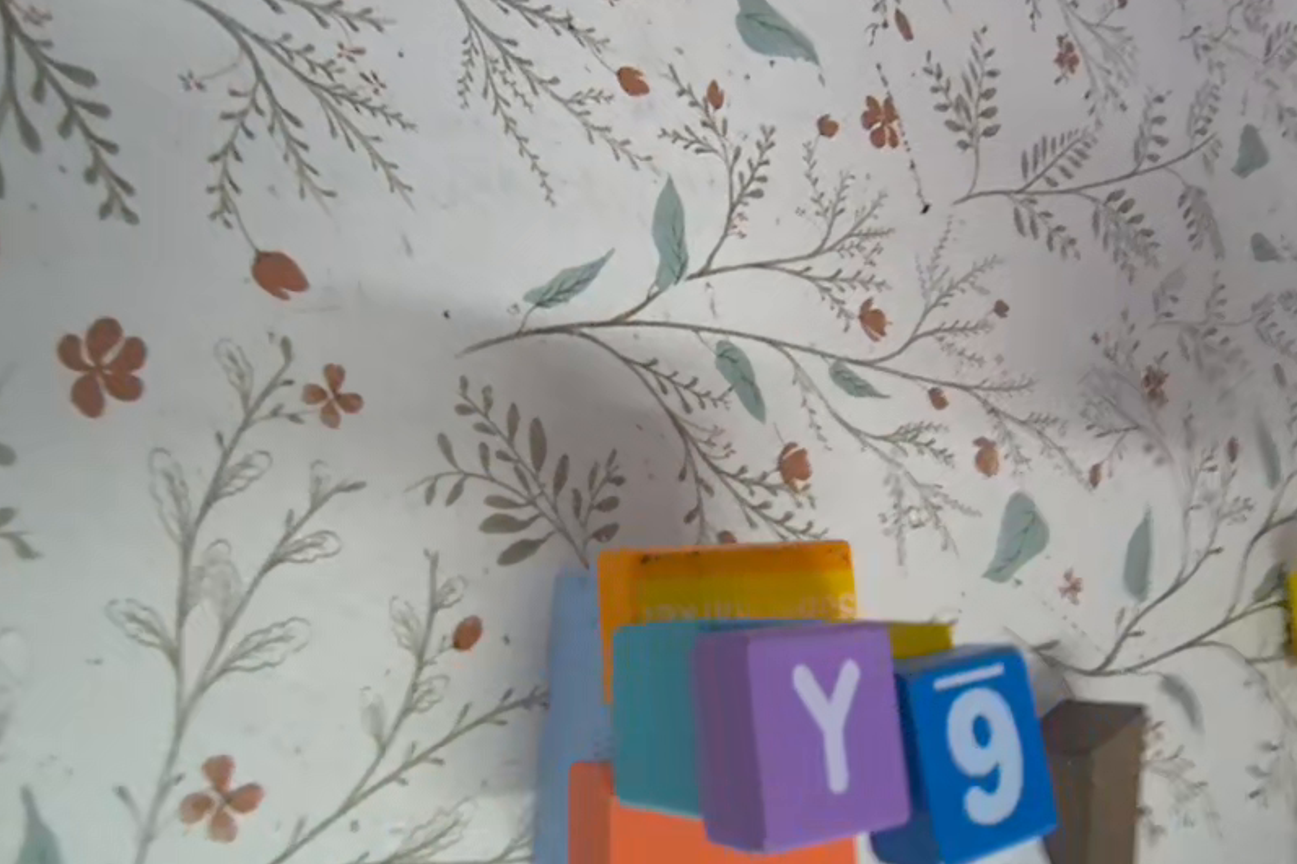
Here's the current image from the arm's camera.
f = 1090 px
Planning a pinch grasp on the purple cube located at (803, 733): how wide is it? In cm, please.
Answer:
3.3cm
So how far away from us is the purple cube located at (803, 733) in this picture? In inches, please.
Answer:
6.5in
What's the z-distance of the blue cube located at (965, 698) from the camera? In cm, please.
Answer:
18.3cm
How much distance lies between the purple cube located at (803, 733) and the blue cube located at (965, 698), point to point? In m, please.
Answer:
0.036m
